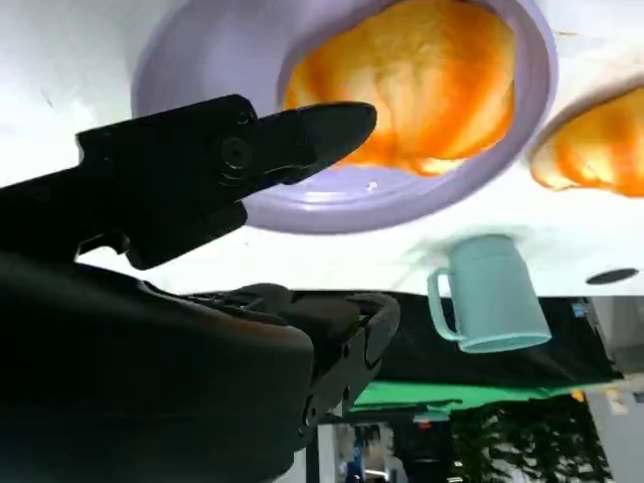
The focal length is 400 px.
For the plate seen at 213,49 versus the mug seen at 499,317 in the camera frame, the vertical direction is up.
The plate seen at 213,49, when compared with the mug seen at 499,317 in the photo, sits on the left.
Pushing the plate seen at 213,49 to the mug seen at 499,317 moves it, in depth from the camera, farther
